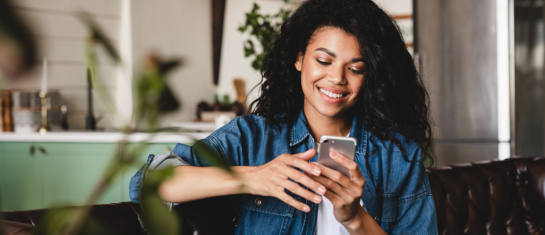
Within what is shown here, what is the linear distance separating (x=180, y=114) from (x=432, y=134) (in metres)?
4.02

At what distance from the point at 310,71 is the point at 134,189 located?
60 centimetres

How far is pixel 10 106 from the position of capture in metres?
2.88

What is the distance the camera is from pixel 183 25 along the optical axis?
508 centimetres

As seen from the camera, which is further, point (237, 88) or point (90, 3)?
point (237, 88)

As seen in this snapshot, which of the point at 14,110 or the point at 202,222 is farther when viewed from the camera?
the point at 14,110

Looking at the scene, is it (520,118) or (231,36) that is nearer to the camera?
(520,118)

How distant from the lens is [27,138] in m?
2.70

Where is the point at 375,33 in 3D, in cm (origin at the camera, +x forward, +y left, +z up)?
(121, -31, 26)

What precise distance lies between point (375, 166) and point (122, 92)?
3.40 meters

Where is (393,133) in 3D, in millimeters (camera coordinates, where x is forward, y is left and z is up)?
(1332, -410, -54)

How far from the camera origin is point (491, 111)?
2873 millimetres

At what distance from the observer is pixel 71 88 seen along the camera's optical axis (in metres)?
3.57

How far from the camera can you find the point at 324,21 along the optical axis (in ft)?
4.06

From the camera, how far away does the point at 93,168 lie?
2.66 metres

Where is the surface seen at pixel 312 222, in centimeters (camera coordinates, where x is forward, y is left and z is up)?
(118, -12, -32)

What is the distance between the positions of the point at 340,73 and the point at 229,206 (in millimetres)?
520

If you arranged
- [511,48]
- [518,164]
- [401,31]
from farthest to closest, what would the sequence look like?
[511,48] → [518,164] → [401,31]

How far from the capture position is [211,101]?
233 inches

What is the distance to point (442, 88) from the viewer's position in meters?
2.95

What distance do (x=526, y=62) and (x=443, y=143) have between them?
2.58 ft

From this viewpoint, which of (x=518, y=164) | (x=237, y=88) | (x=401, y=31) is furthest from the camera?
(x=237, y=88)

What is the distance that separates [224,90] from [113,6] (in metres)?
2.33
